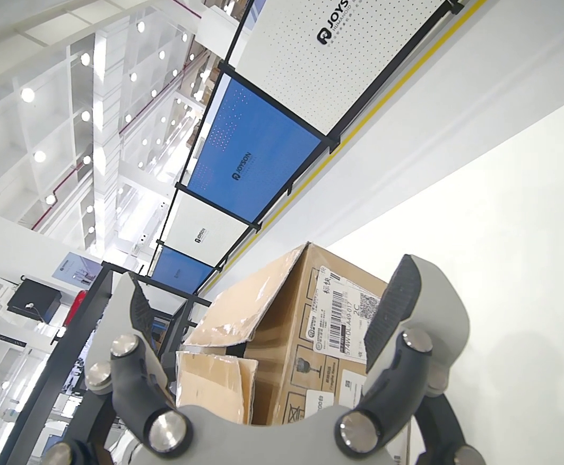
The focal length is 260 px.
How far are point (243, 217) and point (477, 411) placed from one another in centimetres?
293.4

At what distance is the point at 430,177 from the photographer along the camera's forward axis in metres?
1.242

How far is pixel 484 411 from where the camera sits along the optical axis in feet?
0.671

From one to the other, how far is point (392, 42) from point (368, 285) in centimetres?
219.7

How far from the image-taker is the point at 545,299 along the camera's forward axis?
0.205 m

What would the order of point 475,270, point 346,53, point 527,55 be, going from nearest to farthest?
point 475,270 → point 527,55 → point 346,53

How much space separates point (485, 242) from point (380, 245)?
156mm

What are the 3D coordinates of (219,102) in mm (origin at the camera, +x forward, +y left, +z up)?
(2205, 550, 1081)

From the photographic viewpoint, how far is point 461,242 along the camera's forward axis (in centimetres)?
29.5

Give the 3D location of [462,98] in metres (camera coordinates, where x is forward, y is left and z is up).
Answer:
(1.286, -0.896, 0.662)

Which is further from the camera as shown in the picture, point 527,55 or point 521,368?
point 527,55

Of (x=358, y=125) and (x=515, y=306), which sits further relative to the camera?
(x=358, y=125)

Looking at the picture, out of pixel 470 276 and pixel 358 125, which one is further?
pixel 358 125

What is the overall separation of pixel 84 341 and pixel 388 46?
2519 millimetres

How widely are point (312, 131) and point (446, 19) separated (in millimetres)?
1210

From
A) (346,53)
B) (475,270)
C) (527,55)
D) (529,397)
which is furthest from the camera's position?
(346,53)

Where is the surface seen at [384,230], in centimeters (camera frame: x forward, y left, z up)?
(42.1, -16.4, -0.4)

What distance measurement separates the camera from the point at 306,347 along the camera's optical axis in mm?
217

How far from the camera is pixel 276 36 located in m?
1.886

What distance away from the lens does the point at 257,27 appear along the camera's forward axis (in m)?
1.855

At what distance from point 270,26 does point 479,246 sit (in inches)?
85.42

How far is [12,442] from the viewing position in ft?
1.930

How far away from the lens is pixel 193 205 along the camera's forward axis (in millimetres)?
2880
